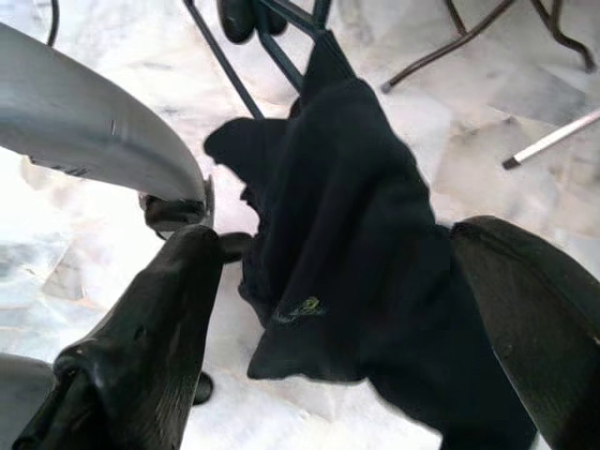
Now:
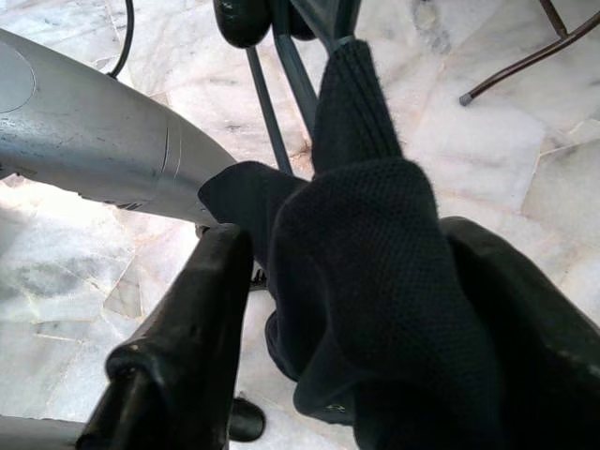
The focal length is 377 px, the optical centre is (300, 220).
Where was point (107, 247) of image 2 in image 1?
[42, 232]
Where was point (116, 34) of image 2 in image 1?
[38, 12]
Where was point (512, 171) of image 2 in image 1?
[426, 151]
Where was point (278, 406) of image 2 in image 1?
[225, 370]
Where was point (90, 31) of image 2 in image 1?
[6, 6]
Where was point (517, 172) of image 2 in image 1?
[430, 151]
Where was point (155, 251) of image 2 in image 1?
[94, 234]
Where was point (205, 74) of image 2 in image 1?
[139, 58]
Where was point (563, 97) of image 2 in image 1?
[467, 87]
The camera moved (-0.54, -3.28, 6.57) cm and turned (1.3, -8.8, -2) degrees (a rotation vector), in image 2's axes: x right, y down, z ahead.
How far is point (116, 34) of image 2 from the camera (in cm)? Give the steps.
Match in image 1: (38, 12)
Lens distortion: small
Corrected for the turn = (38, 12) rotated by (-1.3, 8.8, 2) degrees = (125, 33)
Parallax in x = 125 - 116 = 9 px, too small to triangulate
Depth ~ 116.0 cm
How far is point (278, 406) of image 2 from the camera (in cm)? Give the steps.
Match in image 1: (225, 370)
Lens distortion: small
Corrected for the turn = (225, 370) rotated by (-1.3, 8.8, 2) degrees = (278, 375)
Parallax in y = 375 - 406 = -31 px
Pixels from centre = 375 - 220 = 155 px
Depth = (focal length * move down - pixels from centre * move ahead) / parallax = (377 * (-3.28) - 155 * 6.57) / (-31) = (-1236.56 - 1018.35) / (-31) = -2254.91 / (-31) = 72.7 cm
